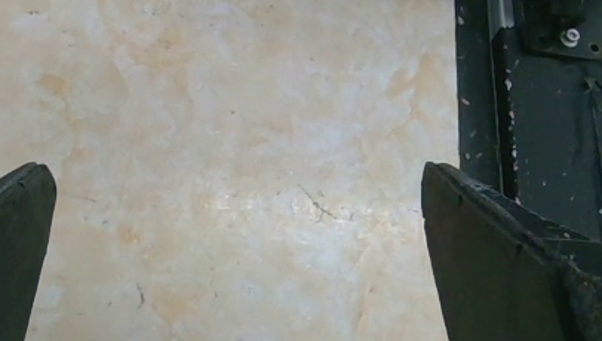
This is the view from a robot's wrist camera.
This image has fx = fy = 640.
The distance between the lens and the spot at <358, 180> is 426 mm.
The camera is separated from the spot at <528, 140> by 460 mm.
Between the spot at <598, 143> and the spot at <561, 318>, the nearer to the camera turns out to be the spot at <561, 318>.
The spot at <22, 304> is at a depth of 128 mm.
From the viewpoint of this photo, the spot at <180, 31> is 436 mm away.
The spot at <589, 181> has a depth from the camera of 457 mm.
